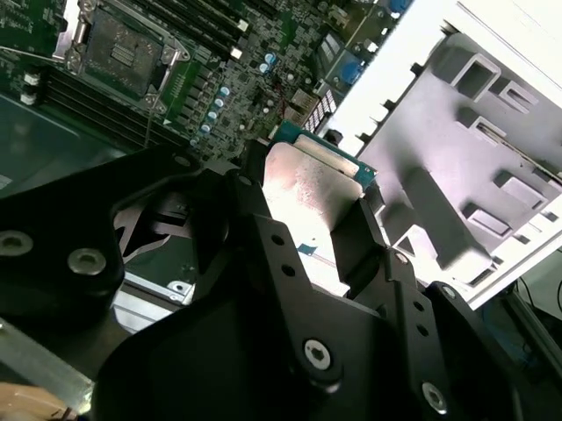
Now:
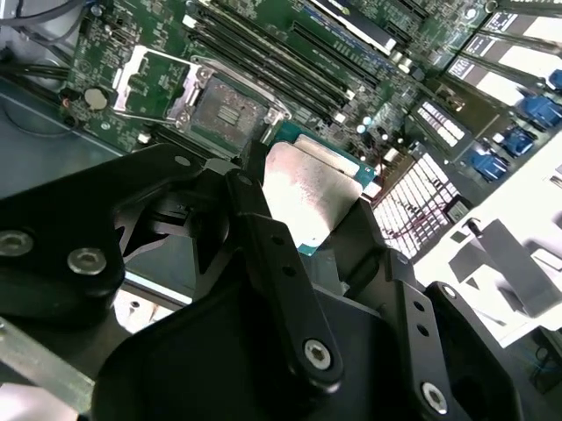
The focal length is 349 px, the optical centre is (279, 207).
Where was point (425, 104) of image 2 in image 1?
[328, 37]
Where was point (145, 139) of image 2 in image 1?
[33, 81]
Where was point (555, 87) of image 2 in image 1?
out of view
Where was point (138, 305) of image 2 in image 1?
hidden
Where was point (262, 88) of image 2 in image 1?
[154, 22]
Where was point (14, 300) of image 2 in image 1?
on the gripper
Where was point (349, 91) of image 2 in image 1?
[241, 21]
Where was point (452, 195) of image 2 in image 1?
hidden
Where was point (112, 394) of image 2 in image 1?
on the gripper
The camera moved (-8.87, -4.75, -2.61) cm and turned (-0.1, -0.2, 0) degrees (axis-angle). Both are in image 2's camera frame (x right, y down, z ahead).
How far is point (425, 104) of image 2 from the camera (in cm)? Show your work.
Same point in image 1: (328, 37)
Lens distortion: small
Corrected for the turn = (328, 37) rotated by (0.1, 0.2, 0) degrees = (329, 36)
Shift in x = 329 − 425 = -96 px
Pixels from centre = 329 − 279 = 50 px
Depth = (focal length × move right − pixels from centre × move ahead) ÷ shift = (349 × (-8.87) − 50 × (-2.61)) ÷ (-96) = (-3095.63 − (-130.5)) ÷ (-96) = -2965.13 ÷ (-96) = 30.9 cm
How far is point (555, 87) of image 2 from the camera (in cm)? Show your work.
Same point in image 1: out of view, so can't triangulate
Depth ≈ 20.3 cm
